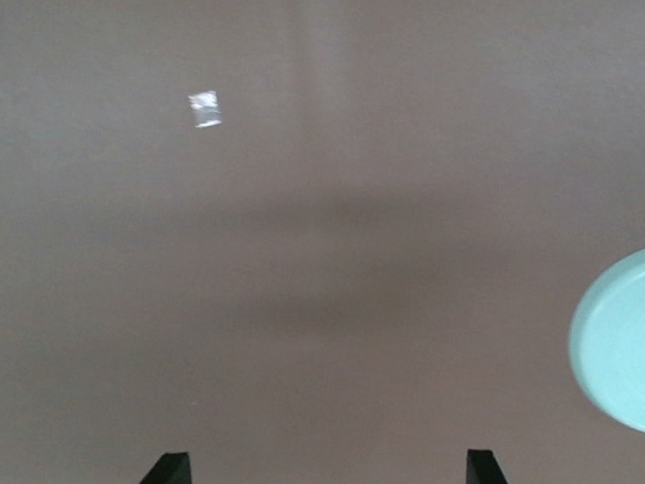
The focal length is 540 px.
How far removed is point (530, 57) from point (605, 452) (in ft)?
1.215

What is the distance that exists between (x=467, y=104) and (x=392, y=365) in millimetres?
252

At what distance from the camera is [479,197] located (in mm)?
463

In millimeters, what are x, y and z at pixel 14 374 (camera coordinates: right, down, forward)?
(-349, 151, 629)

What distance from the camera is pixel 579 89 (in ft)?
1.396

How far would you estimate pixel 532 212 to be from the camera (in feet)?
1.492

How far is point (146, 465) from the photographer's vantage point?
24.17 inches

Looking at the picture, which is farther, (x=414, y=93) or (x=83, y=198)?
(x=83, y=198)

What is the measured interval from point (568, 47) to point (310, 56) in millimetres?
213

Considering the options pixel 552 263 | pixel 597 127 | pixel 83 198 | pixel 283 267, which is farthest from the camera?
pixel 83 198

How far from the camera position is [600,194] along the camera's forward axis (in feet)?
1.437

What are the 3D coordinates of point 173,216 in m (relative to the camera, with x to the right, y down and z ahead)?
(-0.144, -0.024, 0.538)

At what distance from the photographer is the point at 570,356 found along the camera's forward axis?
0.468m

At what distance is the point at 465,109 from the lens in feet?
1.479

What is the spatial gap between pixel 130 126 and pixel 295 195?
172 millimetres

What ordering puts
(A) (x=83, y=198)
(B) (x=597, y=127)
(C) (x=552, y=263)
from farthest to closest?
(A) (x=83, y=198), (C) (x=552, y=263), (B) (x=597, y=127)

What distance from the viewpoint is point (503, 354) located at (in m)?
0.488

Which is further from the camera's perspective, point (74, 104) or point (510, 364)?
point (74, 104)

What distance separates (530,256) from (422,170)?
122mm

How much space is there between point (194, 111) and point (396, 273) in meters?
0.239

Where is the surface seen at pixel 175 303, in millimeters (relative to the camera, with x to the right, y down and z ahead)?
(-150, 63, 559)

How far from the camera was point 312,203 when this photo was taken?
0.501 m

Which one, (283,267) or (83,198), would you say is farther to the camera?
(83,198)
